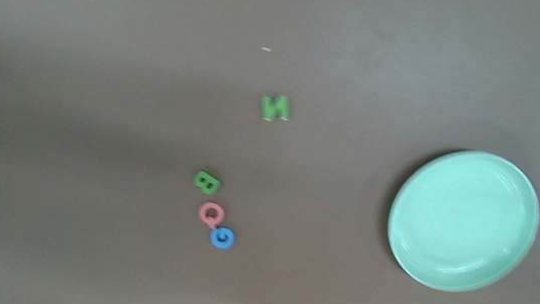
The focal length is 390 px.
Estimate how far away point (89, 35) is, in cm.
47.7
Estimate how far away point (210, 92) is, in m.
0.496
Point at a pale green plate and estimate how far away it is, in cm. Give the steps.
Pixel: (464, 216)
Endpoints: (410, 274), (517, 167)
Apparent size = sqrt((517 - 410)^2 + (274 - 167)^2) = 151 px
True size: about 19.7 cm
Depth = focal length * true size / apparent size = 390 * 19.7 / 151 = 50.9 cm
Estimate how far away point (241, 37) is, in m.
0.476
